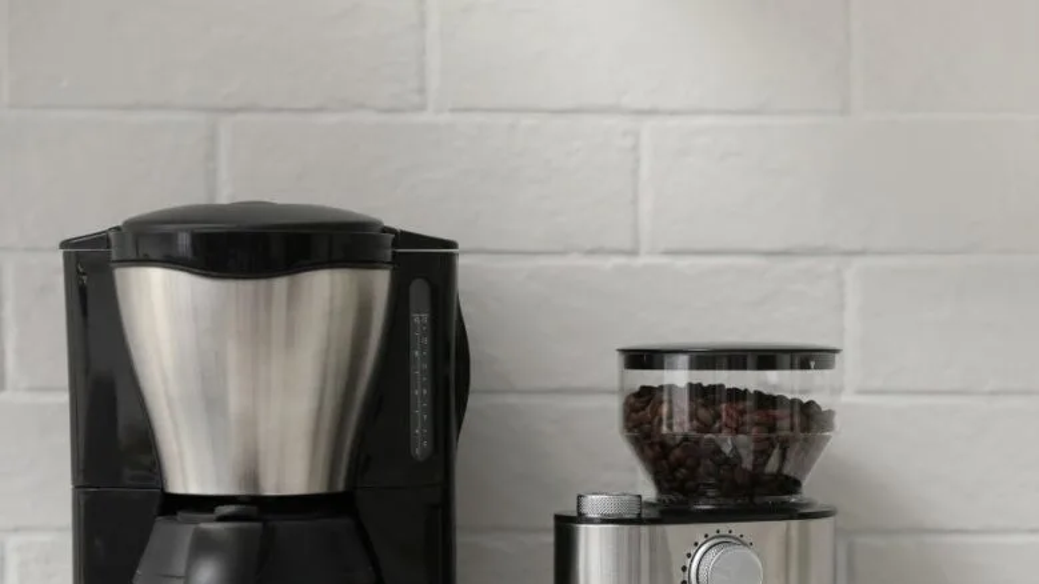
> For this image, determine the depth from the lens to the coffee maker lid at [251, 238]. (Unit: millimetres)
1348 mm
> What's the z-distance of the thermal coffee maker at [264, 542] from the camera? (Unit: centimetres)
135.2 cm
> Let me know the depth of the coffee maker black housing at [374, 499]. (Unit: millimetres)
1446 mm
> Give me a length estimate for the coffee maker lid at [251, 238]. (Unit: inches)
5.7 in
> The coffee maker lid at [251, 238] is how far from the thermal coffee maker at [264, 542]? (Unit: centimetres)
15.4 cm
